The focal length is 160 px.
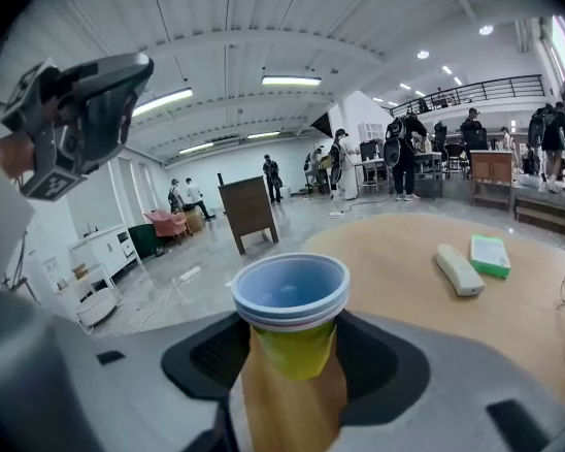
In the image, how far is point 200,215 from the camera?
4346mm

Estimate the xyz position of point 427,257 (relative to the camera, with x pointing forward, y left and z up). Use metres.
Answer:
(0.221, -0.276, -0.057)

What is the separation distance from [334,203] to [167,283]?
312.7 cm

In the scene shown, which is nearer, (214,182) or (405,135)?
(405,135)

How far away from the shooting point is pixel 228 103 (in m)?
3.032

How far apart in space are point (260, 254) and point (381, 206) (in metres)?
2.007

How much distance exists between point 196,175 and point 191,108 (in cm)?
296.4

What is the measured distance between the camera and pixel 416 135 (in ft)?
6.161

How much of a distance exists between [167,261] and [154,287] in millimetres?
831

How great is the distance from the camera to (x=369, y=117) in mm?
4282

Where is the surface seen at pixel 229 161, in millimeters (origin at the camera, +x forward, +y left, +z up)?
(5575, 2036, 2465)

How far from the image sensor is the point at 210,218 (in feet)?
19.615

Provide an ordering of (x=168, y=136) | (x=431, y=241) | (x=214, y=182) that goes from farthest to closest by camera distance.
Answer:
(x=214, y=182) > (x=168, y=136) > (x=431, y=241)

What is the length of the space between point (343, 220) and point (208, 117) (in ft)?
14.140

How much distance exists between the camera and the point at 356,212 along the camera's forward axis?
223.5 cm

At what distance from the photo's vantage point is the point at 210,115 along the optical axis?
11.380 feet

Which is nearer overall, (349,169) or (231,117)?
(349,169)

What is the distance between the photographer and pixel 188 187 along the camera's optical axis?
4.867 m

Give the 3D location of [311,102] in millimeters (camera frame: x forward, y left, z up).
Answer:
(3912, -825, 3704)

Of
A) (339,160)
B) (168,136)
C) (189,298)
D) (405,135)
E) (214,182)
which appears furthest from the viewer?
(214,182)

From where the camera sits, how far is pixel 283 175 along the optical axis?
607.3 centimetres

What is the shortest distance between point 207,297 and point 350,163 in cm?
357.5

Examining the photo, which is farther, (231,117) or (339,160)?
(231,117)
